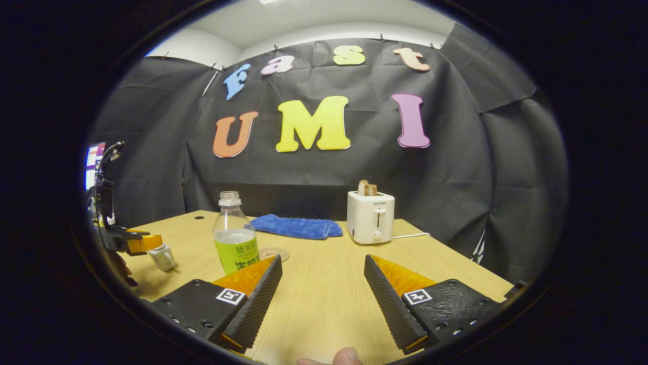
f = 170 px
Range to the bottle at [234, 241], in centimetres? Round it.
17
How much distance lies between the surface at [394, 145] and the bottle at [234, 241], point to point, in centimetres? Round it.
66
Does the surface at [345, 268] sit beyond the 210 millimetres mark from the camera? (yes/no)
yes
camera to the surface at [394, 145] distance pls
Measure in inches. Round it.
24
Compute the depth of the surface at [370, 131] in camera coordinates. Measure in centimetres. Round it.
65
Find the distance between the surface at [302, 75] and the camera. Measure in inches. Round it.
30
